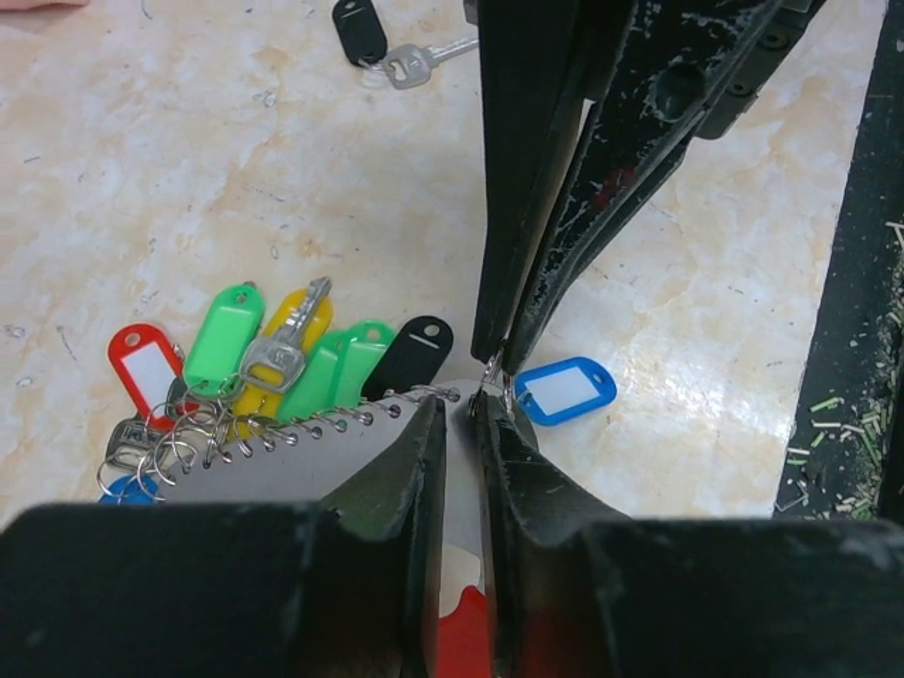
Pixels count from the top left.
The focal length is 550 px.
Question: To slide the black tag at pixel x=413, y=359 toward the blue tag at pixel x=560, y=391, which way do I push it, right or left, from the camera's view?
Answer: Right.

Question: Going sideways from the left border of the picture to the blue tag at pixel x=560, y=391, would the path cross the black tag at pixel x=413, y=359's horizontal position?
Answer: Yes.

